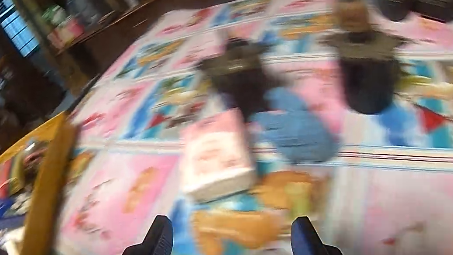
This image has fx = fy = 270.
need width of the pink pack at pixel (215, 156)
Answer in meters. 0.059 meters.
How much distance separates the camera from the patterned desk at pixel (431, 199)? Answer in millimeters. 141 millimeters.
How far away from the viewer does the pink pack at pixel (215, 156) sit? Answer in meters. 0.203 meters.
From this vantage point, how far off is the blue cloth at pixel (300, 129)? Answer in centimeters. 17.7 centimeters.
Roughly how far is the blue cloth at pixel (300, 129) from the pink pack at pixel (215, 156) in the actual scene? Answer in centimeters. 6.7 centimeters.
